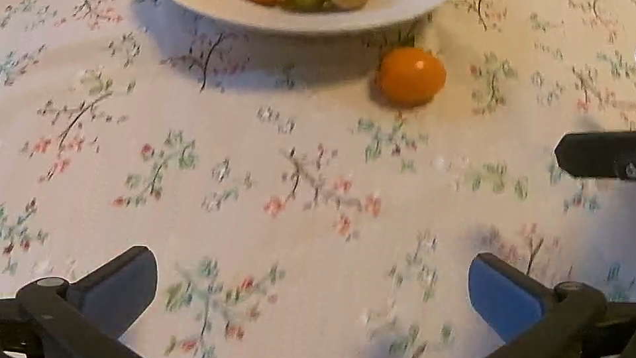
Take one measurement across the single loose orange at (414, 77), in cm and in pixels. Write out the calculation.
Physical size ≈ 4.1 cm
Opposite edges: (375, 77), (446, 77)
Apparent size = 446 − 375 = 71 px
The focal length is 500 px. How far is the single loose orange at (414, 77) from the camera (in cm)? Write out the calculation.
Depth = focal length × physical size / apparent size = 500 × 4.1 / 71 = 28.9 cm
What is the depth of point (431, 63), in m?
0.27
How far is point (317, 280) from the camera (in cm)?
20.4
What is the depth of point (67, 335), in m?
0.07
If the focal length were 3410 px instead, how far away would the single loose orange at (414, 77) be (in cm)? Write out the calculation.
Depth = focal length × physical size / apparent size = 3410 × 4.1 / 71 = 196.9 cm
